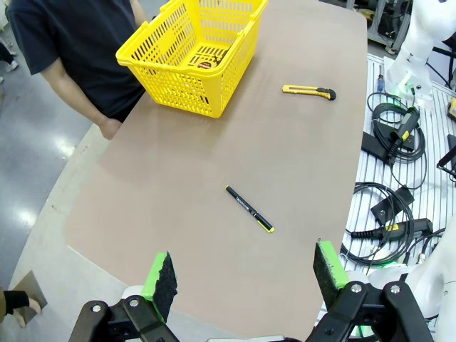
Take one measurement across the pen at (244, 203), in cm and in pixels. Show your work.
True size ≈ 13.2 cm
Edges: (227, 186), (272, 231)
Size in the image = √((272 − 227)² + (231 − 186)²) = 64 px
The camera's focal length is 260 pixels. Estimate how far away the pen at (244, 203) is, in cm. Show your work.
Distance = focal length × true size ÷ size in the image = 260 × 13.2 ÷ 64 = 53.6 cm
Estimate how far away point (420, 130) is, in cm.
71.8
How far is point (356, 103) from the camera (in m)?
0.620
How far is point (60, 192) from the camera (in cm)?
157.2
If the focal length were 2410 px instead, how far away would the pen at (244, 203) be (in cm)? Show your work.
Distance = focal length × true size ÷ size in the image = 2410 × 13.2 ÷ 64 = 497.1 cm
